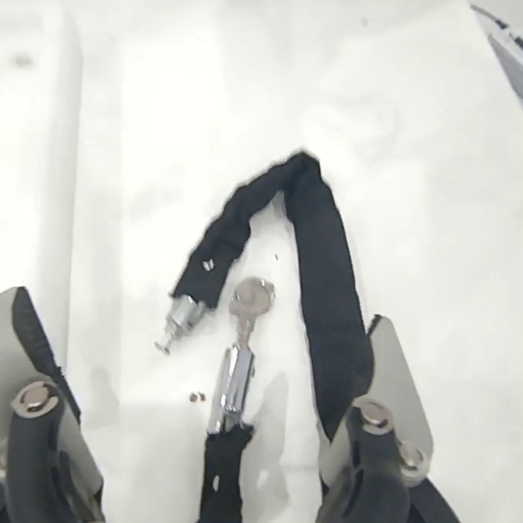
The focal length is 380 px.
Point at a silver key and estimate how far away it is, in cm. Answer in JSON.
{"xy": [252, 296], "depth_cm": 23.4}
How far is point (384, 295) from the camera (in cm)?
24.1
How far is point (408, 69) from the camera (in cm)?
30.6
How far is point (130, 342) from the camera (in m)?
0.225
